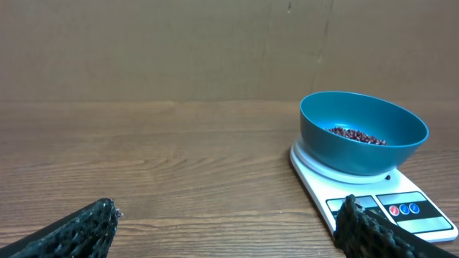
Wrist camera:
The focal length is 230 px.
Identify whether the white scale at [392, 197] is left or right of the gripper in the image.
Looks like right.

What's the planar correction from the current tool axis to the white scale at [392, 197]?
You'd move 216 mm right and 144 mm down.

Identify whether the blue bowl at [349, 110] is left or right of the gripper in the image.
Looks like right.

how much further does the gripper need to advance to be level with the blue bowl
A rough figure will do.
Roughly 311 mm.

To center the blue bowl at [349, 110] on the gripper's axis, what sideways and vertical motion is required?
You'd move 209 mm right and 78 mm down.

